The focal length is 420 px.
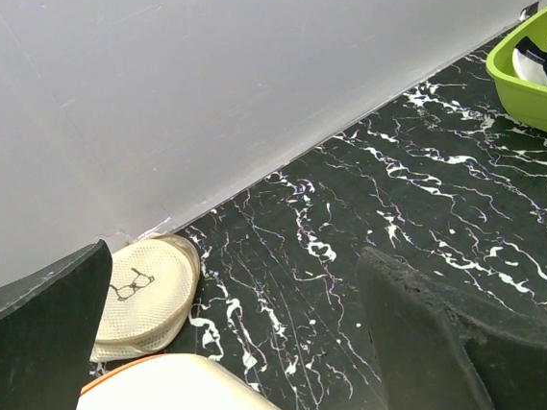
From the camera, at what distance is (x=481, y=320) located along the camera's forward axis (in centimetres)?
8.4

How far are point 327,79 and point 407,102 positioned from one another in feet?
0.442

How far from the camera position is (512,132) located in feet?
1.842

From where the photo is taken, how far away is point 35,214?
53.9cm

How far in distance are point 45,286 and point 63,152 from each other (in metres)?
0.481

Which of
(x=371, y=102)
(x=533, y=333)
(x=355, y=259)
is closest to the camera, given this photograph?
(x=533, y=333)

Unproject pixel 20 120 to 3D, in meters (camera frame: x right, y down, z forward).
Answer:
(-0.306, -0.103, 0.476)

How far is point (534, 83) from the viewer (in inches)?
19.88

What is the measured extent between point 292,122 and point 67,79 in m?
0.329

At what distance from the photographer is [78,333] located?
116mm

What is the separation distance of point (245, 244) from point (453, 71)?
445mm

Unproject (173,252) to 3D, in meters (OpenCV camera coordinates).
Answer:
(-0.136, 0.064, 0.556)

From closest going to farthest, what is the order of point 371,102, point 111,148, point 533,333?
point 533,333
point 111,148
point 371,102

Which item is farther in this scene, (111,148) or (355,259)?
(111,148)

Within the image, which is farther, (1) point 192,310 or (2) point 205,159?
(2) point 205,159

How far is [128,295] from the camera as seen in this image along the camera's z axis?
0.512 m

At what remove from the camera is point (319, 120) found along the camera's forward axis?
67.4 centimetres

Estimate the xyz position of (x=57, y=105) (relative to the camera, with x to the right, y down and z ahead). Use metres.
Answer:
(-0.265, -0.123, 0.487)

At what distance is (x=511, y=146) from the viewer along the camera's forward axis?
54.6 cm

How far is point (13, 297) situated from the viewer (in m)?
0.090

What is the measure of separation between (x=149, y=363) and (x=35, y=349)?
0.131 m

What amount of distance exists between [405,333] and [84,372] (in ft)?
0.308
